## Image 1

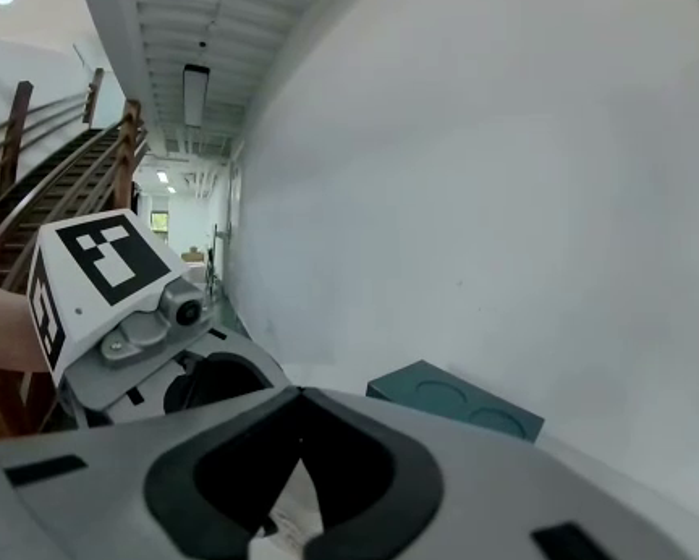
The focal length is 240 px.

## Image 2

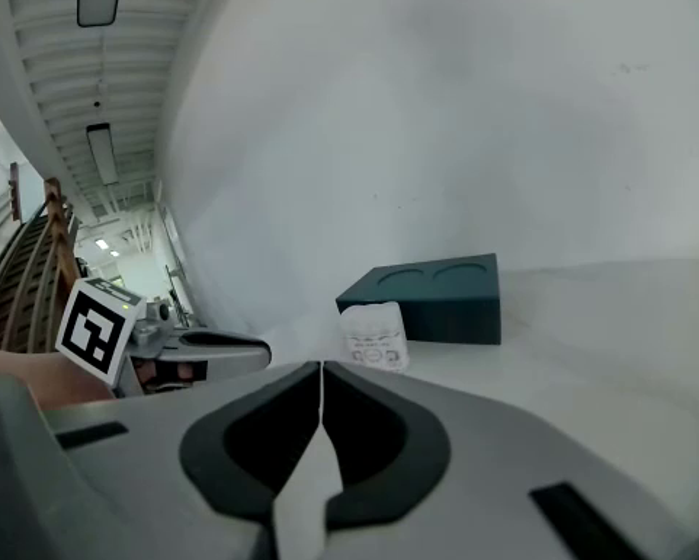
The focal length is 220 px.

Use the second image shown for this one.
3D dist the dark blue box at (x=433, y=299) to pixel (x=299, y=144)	56.1 centimetres.
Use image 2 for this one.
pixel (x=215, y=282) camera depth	159.4 centimetres.
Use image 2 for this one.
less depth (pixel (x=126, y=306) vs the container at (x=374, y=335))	Pixel (x=126, y=306).
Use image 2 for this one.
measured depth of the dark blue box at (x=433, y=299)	27.8 centimetres.
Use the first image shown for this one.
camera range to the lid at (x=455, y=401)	35.3 centimetres.
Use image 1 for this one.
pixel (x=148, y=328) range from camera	10.5 centimetres.
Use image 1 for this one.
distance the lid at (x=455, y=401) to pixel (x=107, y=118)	511.7 centimetres.
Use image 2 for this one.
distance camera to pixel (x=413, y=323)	30.8 centimetres.
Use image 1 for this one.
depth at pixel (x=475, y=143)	45.1 centimetres.
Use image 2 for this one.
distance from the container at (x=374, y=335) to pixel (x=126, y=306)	24.3 centimetres.
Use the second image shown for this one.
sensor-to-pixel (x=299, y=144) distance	55.7 centimetres.
